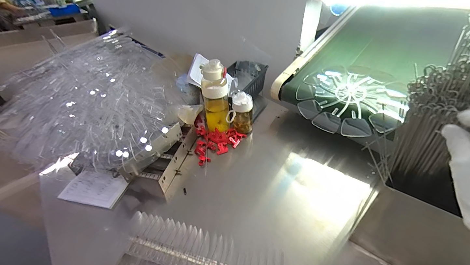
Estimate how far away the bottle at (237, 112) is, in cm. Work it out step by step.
Opposite edges: (241, 91), (239, 133)
Physical size ≈ 15.0 cm
Size in pixels = √((241 − 239)² + (133 − 91)²) = 42 px
Focal length ≈ 210 px
Depth = focal length × physical size / size in pixels = 210 × 15.0 / 42 = 75.0 cm
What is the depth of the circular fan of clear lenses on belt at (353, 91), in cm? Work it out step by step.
Opposite edges: (296, 99), (407, 100)
Physical size ≈ 35.4 cm
Size in pixels = √((407 − 296)² + (100 − 99)²) = 111 px
Depth = focal length × physical size / size in pixels = 210 × 35.4 / 111 = 67.0 cm
